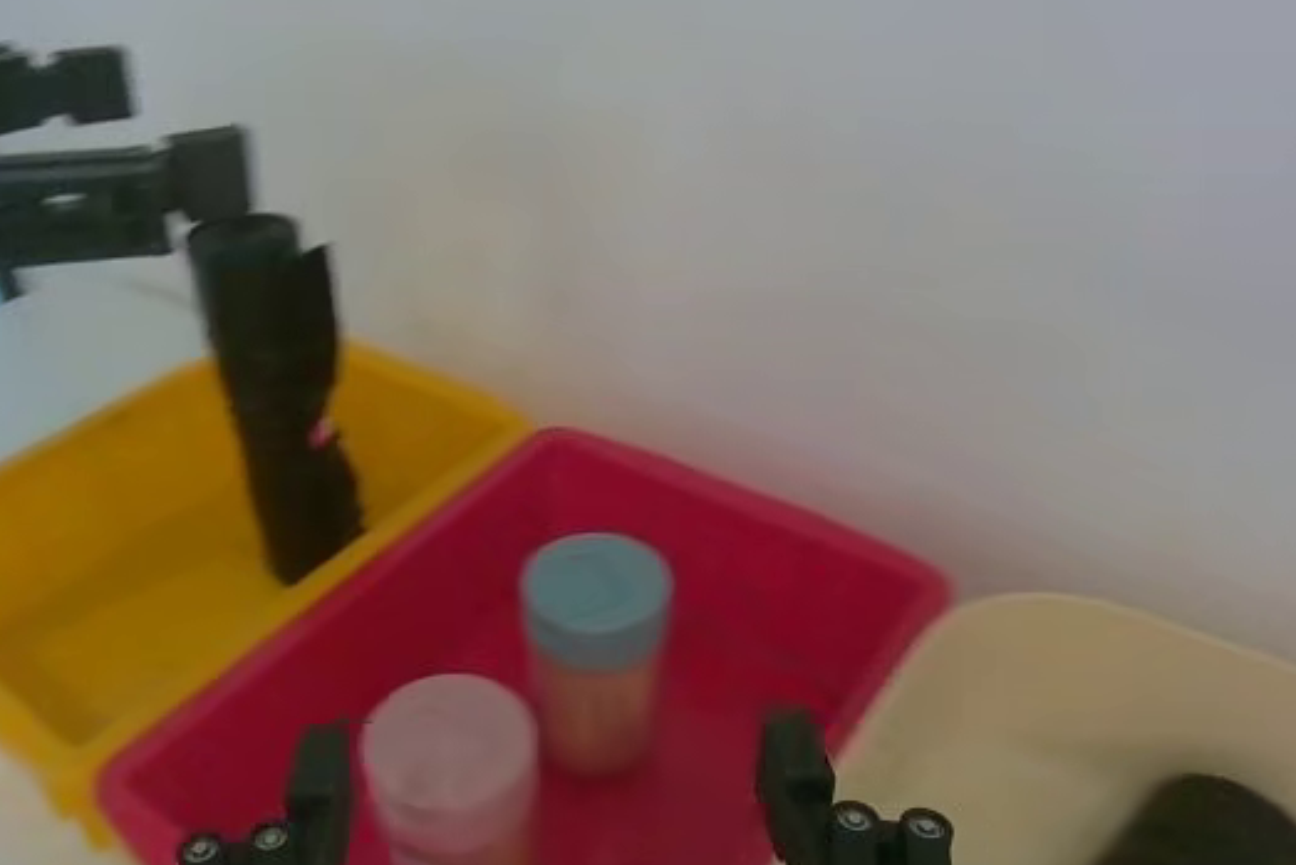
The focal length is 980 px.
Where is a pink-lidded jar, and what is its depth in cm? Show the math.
Position in the image: (449, 742)
Edge pixels: (372, 796), (534, 796)
Span in pixels = 534 − 372 = 162 px
Real span ≈ 4.8 cm
Depth = focal length × real span / span in pixels = 980 × 4.8 / 162 = 29.0 cm
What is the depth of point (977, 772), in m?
0.359
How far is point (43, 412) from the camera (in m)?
0.589
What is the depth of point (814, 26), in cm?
32.6
